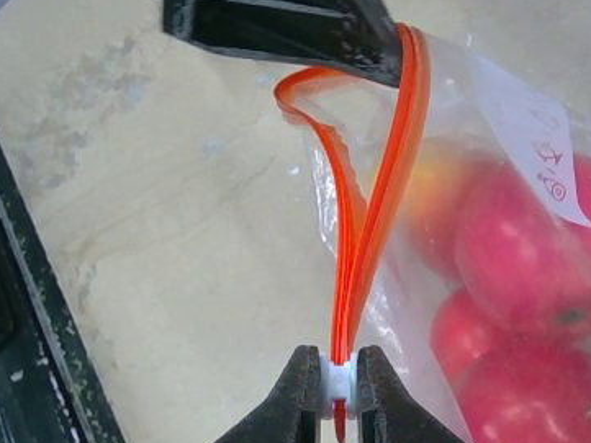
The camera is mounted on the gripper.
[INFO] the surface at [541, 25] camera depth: 42.5 centimeters
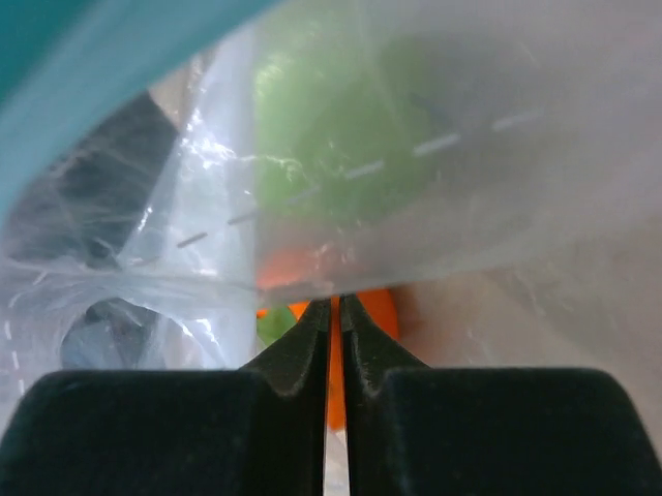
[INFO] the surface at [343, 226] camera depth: 20.2 centimeters
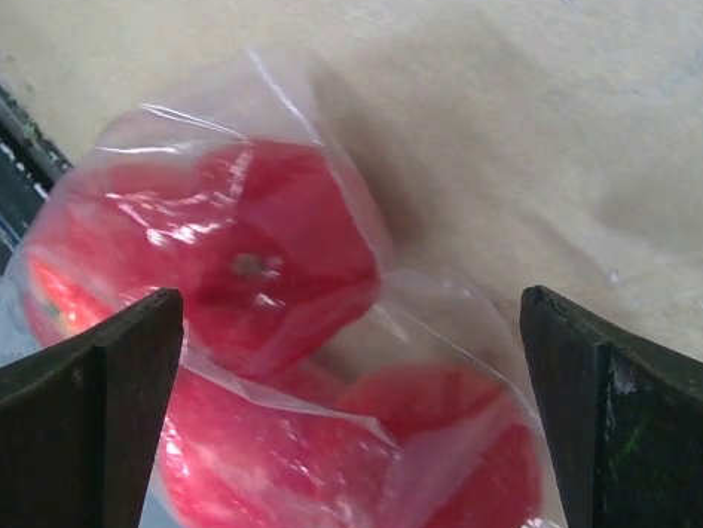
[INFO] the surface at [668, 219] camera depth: 15.6 centimeters
